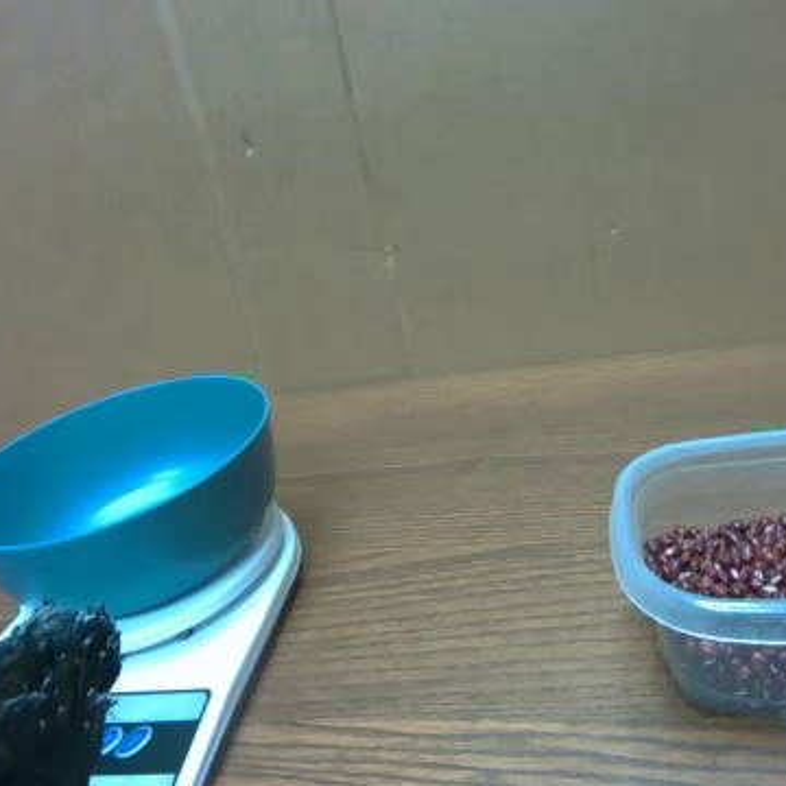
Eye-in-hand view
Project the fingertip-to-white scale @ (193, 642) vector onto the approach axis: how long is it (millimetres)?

roughly 190 mm

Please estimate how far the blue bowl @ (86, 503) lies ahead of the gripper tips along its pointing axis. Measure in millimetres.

roughly 289 mm

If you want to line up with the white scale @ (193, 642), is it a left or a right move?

left

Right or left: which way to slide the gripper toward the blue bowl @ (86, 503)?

left

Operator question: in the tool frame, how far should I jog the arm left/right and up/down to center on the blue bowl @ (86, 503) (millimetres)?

234 mm left, 170 mm down

